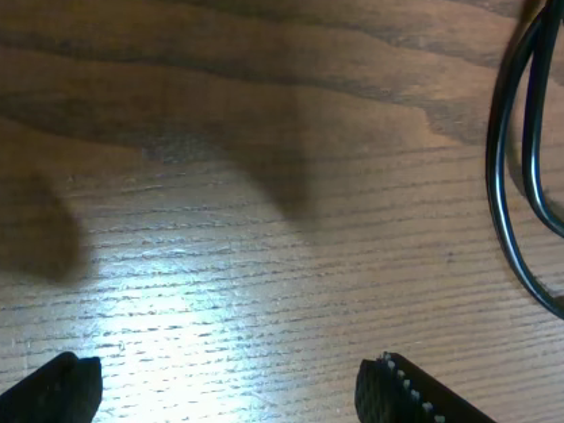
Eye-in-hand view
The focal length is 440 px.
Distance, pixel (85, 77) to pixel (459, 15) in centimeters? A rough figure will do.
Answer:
10
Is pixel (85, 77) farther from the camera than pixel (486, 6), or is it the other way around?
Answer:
pixel (486, 6)
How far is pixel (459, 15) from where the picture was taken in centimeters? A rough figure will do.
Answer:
13
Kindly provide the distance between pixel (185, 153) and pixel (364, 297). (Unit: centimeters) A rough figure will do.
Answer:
7
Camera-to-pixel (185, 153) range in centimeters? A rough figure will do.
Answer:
11
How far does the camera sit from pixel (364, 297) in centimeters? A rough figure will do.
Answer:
14
